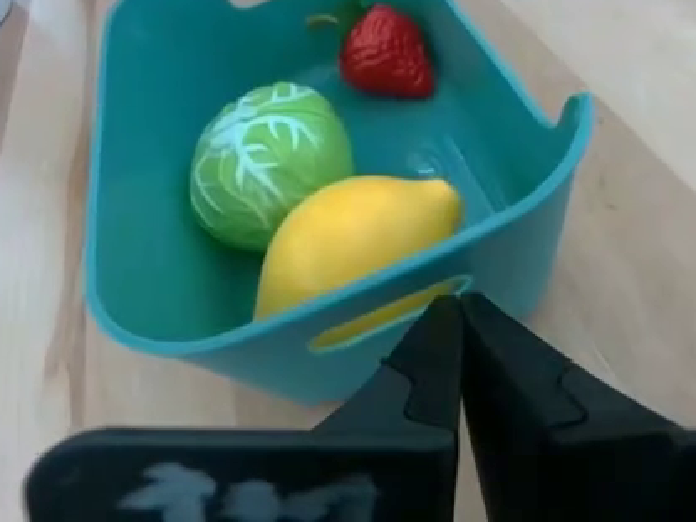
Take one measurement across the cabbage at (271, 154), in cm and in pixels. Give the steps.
Actual span ≈ 4.9 cm
Edges: (198, 218), (329, 104)
Span in the image = √((329 − 198)² + (218 − 104)²) = 174 px
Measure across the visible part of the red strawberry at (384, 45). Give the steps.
Actual span ≈ 3.1 cm
Edges: (344, 77), (412, 24)
Span in the image = √((412 − 344)² + (77 − 24)²) = 86 px
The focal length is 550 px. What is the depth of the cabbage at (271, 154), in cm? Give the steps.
Depth = focal length × actual span / span in the image = 550 × 4.9 / 174 = 15.5 cm
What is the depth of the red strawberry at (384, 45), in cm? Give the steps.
Depth = focal length × actual span / span in the image = 550 × 3.1 / 86 = 19.8 cm
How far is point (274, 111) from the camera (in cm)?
15.0
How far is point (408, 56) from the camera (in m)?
0.19
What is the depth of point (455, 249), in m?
0.10
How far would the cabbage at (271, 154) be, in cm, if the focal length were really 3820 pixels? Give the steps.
Depth = focal length × actual span / span in the image = 3820 × 4.9 / 174 = 107.6 cm
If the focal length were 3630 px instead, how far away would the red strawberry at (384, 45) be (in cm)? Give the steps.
Depth = focal length × actual span / span in the image = 3630 × 3.1 / 86 = 130.8 cm
